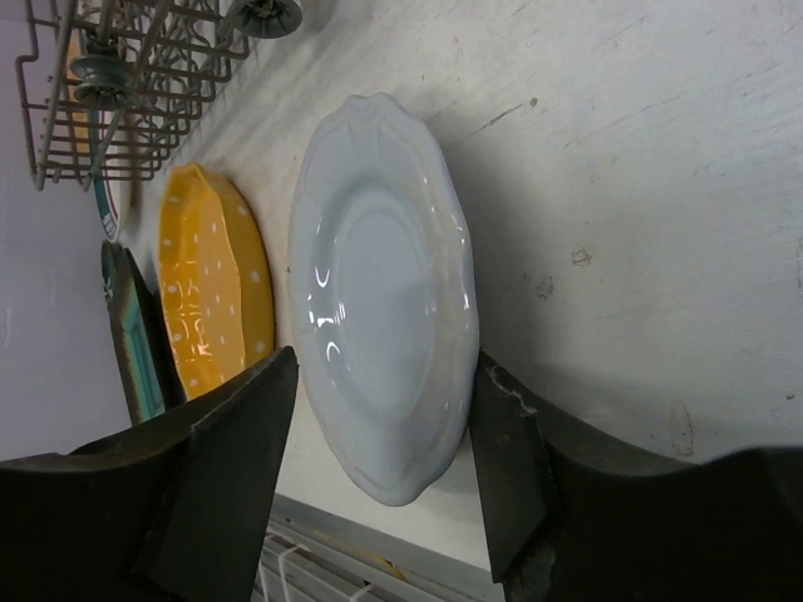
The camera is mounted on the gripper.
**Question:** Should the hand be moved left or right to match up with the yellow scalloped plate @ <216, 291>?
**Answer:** left

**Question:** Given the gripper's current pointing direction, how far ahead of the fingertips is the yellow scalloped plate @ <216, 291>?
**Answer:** 15.7 centimeters

